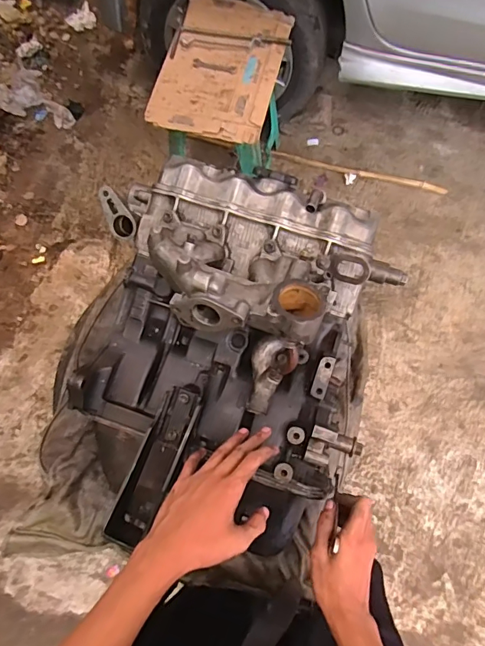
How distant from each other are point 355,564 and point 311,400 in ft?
0.641

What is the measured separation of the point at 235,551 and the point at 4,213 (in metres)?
1.422

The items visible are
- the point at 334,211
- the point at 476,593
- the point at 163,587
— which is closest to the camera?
the point at 163,587

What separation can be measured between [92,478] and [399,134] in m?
1.482

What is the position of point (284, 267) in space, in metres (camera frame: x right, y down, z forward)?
(0.052, -0.069, 0.565)

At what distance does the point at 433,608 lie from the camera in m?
1.140

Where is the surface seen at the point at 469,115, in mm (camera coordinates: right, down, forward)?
(800, -733, 1591)

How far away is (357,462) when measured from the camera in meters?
1.260

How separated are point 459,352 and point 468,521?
1.536 feet

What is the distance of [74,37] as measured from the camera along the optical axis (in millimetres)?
1682

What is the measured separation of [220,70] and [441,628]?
1.497 metres

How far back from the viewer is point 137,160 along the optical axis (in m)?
1.569

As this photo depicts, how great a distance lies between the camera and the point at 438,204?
1.498 meters

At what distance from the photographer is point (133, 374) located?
62.5cm

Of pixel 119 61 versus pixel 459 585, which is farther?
pixel 119 61

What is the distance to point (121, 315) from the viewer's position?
2.101ft

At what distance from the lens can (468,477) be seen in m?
1.240

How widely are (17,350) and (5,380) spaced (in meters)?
0.095

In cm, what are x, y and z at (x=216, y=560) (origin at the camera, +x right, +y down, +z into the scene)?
(-2.5, 22.9, 43.6)

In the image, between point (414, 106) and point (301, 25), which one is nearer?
point (301, 25)

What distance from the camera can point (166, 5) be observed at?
1.268m

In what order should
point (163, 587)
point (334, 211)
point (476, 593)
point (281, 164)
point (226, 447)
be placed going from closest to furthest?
point (163, 587)
point (226, 447)
point (334, 211)
point (476, 593)
point (281, 164)

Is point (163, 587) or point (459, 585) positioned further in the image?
point (459, 585)
